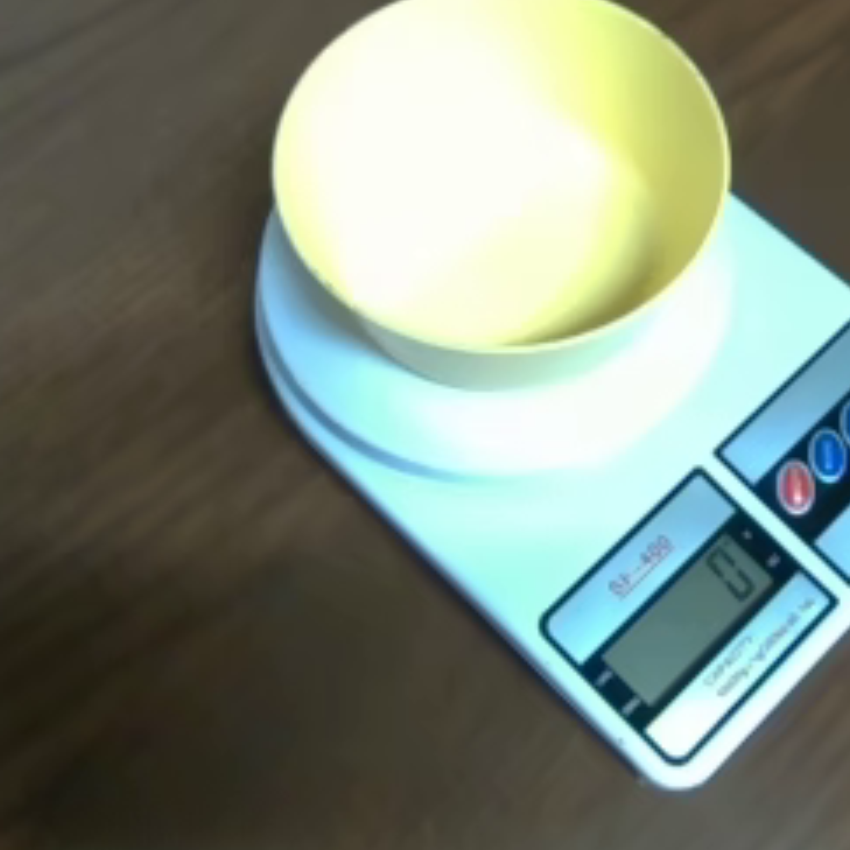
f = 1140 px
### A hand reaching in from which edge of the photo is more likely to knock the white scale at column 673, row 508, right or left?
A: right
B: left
A

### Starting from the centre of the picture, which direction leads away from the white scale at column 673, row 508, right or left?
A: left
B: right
A

